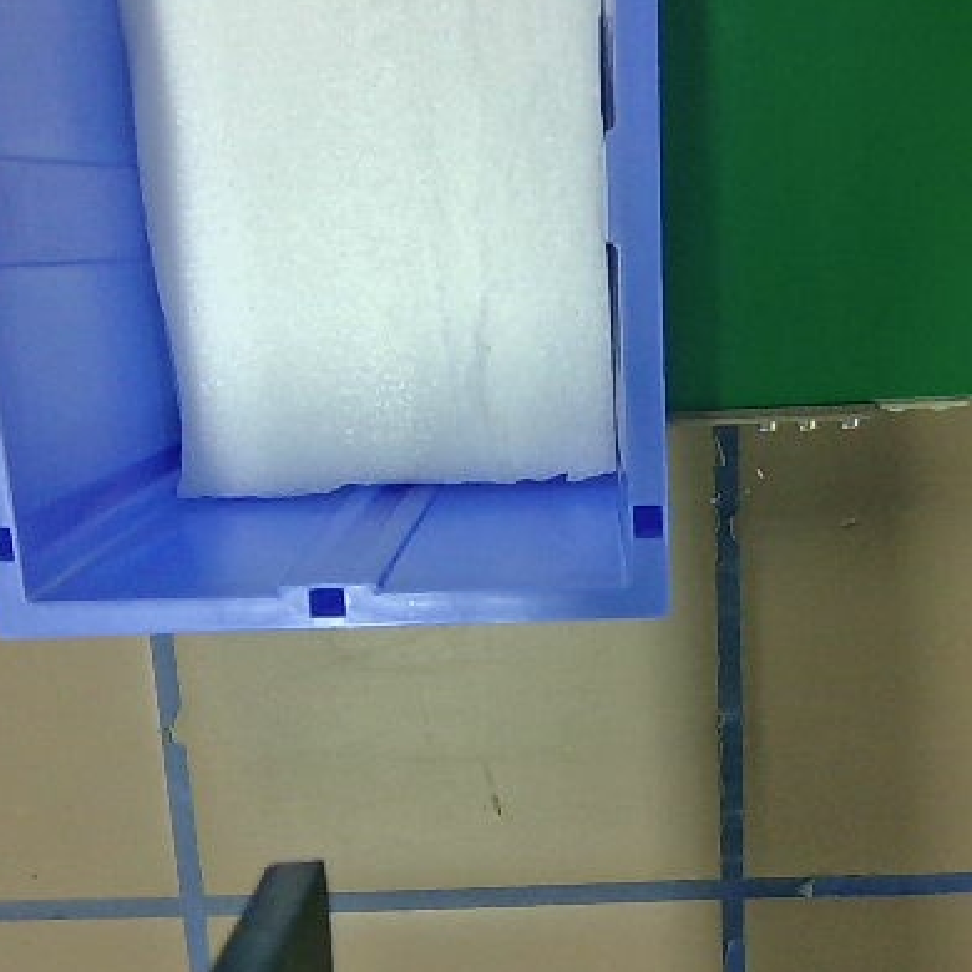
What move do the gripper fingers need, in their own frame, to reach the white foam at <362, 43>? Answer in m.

left by 0.092 / up by 0.179 / forward by 0.268

